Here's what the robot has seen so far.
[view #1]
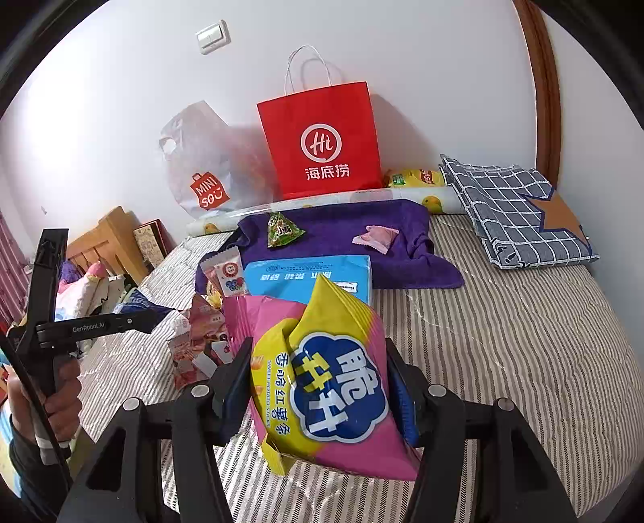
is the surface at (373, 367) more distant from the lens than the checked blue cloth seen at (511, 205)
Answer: No.
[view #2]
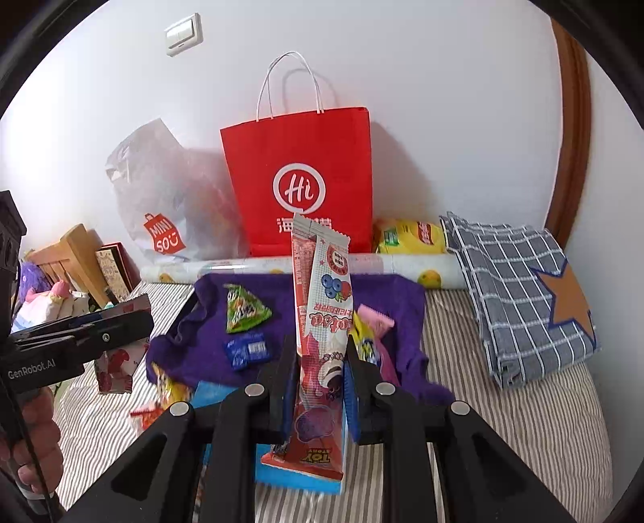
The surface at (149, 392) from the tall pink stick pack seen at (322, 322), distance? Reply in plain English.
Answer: Estimated: 12.8 inches.
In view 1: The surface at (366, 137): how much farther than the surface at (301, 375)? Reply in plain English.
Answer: Just about 13.2 inches.
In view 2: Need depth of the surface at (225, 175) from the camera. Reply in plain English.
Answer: The surface at (225, 175) sits about 18.2 inches away.
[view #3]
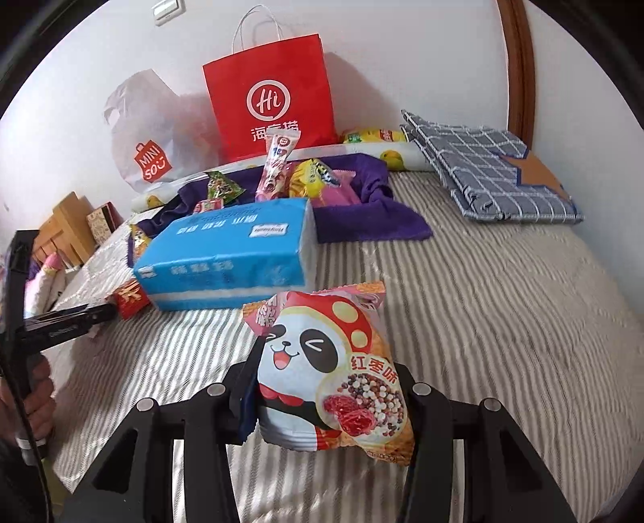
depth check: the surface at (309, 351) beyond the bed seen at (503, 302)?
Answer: No.
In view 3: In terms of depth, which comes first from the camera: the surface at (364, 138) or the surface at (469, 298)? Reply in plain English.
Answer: It looks like the surface at (469, 298) is nearer.
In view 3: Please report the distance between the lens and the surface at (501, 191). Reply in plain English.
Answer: 9.8 inches from the camera.
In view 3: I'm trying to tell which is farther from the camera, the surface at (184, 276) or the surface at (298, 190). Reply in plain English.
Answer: The more distant is the surface at (298, 190).
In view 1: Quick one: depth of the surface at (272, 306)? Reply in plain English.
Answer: 4.2 inches or so.
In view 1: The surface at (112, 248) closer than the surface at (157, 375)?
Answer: No.
